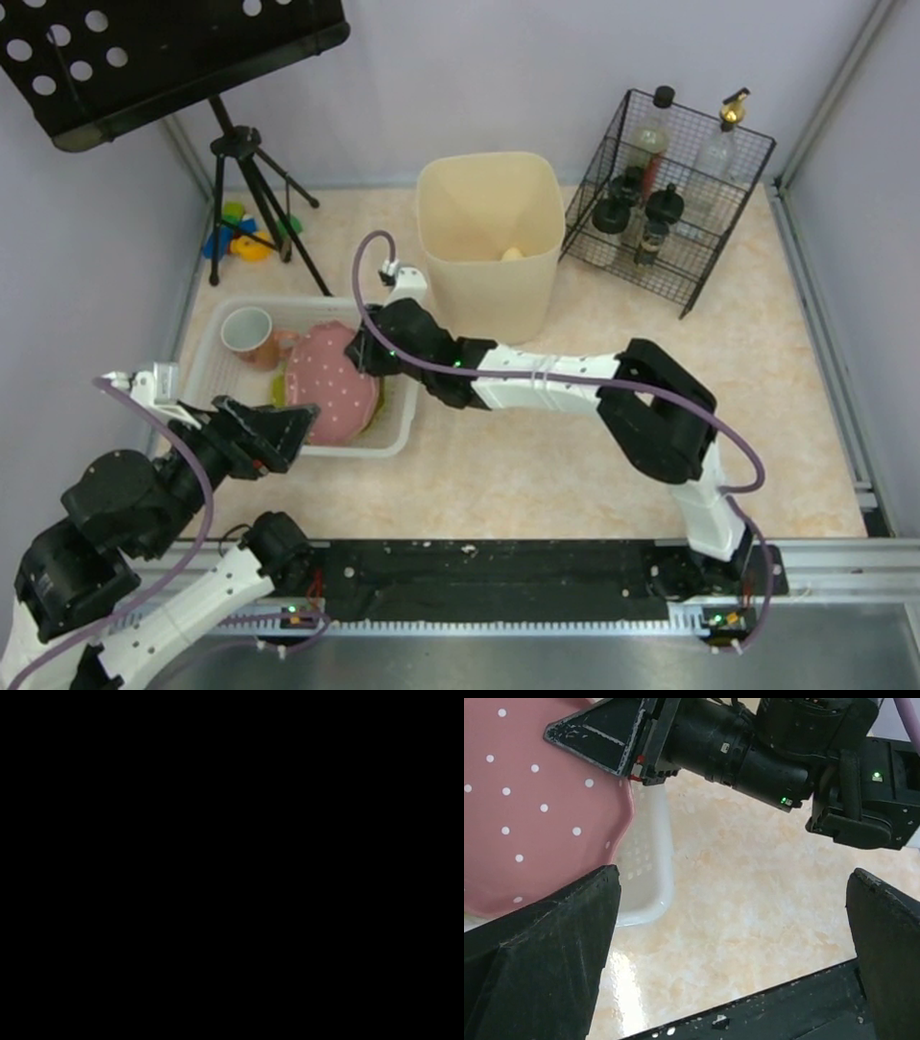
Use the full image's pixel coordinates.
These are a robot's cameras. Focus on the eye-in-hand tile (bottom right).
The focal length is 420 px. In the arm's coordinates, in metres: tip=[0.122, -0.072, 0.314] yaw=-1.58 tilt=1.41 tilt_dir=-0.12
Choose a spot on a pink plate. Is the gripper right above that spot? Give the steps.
Pink plate: at (499, 806)
Spot straight below the gripper: (533, 982)
Offset right in the picture: about -0.071 m
Offset up in the picture: about 0.116 m
Picture right, in the arm's axes = (cos(yaw), sin(yaw)) = (cos(-1.58), sin(-1.58)) = (-0.009, -1.000)
Picture up, in the arm's axes = (-sin(yaw), cos(yaw)) = (1.000, -0.009)
Move = offset right * picture right + offset up * picture up = -0.071 * (-0.009, -1.000) + 0.116 * (1.000, -0.009) = (0.117, 0.070) m
Target = tip + move = (0.122, -0.072) + (0.117, 0.070) = (0.239, -0.002) m
Distance to move = sqrt(0.117^2 + 0.070^2) = 0.136 m
Lined up (within 0.02 m)? 0.136 >= 0.02, so no
